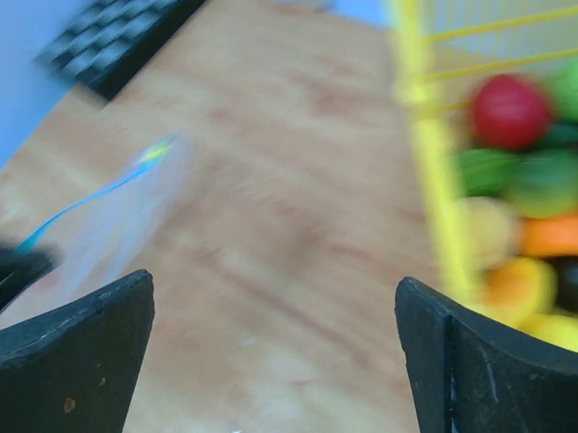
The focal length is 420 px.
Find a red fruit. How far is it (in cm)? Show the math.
Location: (513, 118)
Endpoints: (482, 87), (536, 141)
Size in the image = sqrt((536 - 482)^2 + (141 - 87)^2) = 76 px
Real size ≈ 7.4 cm
Depth = focal length * real size / size in the image = 420 * 7.4 / 76 = 40.9 cm
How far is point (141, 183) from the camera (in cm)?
60.7
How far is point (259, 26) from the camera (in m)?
0.681
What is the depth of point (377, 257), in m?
0.495
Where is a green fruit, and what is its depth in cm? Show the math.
Location: (553, 183)
Endpoints: (551, 149), (551, 216)
Size in the image = 216 - 149 = 67 px
Real size ≈ 6.5 cm
Depth = focal length * real size / size in the image = 420 * 6.5 / 67 = 40.7 cm
